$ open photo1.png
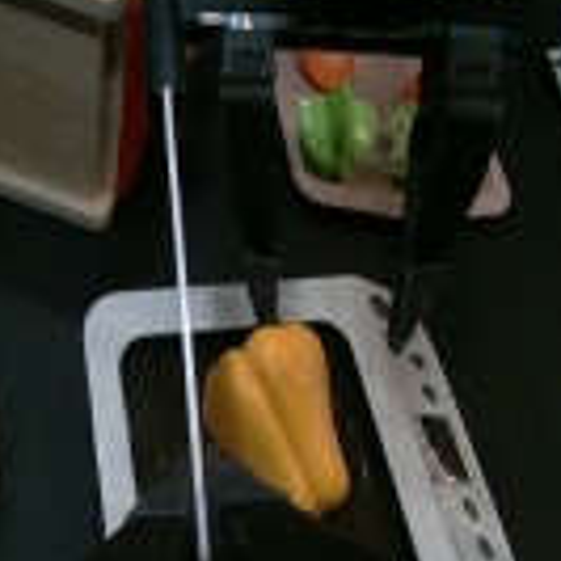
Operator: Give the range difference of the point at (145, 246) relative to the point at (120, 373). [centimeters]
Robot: ~7.9 centimeters.
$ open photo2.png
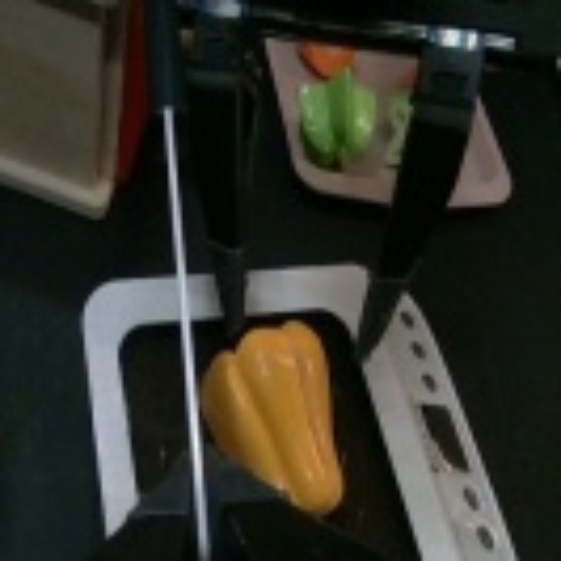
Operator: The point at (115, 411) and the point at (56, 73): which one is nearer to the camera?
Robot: The point at (115, 411).
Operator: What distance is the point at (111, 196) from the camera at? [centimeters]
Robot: ~35.3 centimeters.
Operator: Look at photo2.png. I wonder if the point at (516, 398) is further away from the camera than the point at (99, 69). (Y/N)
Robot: Y.
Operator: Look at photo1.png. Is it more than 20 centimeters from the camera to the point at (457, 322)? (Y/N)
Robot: Y.
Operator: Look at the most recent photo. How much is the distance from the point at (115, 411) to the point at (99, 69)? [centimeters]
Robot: ~12.4 centimeters.
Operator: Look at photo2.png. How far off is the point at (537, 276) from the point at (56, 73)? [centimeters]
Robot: ~28.0 centimeters.
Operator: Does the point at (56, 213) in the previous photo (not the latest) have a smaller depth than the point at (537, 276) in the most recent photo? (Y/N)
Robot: Y.
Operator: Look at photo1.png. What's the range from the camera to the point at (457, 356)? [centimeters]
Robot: ~36.4 centimeters.
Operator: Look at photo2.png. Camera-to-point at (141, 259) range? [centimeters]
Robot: ~34.2 centimeters.
